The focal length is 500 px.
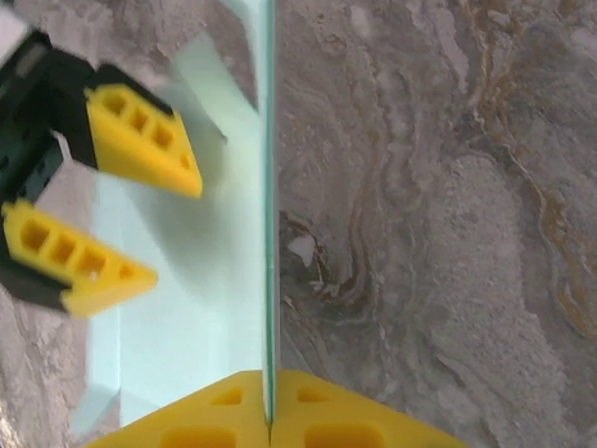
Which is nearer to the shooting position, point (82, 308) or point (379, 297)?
point (82, 308)

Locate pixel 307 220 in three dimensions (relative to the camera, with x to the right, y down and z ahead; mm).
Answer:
(6, -3, 354)

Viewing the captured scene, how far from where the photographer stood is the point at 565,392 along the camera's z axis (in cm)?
27.4

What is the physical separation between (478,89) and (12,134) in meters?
0.28

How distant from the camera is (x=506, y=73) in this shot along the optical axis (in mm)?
329

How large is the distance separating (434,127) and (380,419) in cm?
29.0

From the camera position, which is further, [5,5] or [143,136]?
[143,136]

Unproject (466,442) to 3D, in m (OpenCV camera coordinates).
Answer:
(0.092, 0.120, 0.285)

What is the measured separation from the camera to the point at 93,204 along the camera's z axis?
431 mm

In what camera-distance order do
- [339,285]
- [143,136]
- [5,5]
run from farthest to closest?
[339,285] → [143,136] → [5,5]

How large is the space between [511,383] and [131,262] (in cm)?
21.4

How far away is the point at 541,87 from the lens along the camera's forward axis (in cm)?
31.9

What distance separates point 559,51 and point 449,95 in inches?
2.71

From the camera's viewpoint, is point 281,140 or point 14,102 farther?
point 281,140

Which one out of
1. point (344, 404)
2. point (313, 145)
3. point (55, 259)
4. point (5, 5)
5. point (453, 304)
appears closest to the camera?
point (344, 404)

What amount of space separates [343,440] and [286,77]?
1.147 ft

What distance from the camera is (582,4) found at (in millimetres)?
323

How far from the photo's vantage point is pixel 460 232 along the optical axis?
0.31 m

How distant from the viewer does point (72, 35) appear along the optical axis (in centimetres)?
50.7

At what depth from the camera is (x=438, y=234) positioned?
1.047 feet

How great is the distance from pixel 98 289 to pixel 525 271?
0.763ft

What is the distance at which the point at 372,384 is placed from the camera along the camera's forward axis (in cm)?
31.0

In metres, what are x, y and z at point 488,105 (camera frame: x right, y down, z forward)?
(0.122, -0.076, 0.328)
